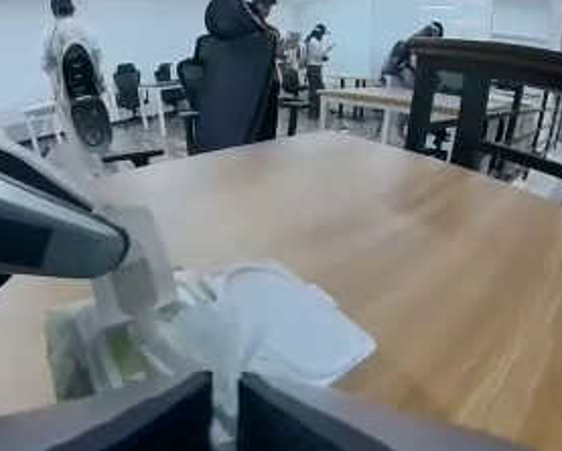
[INFO] 3D distance between the point at (469, 191) and the greenish pack at (82, 352): 56.4cm
[INFO] camera depth of the greenish pack at (82, 352): 11.5cm
[INFO] viewer distance to the point at (55, 279): 24.5cm
[INFO] nearer the camera, the lid at (287, 317) or the point at (167, 313): the point at (167, 313)
[INFO] true distance the lid at (287, 317) to the point at (55, 279): 23.5cm
[INFO] farther from viewpoint the point at (469, 191) vs the point at (372, 131): the point at (372, 131)
[INFO] the point at (236, 248) camera depth: 31.9cm
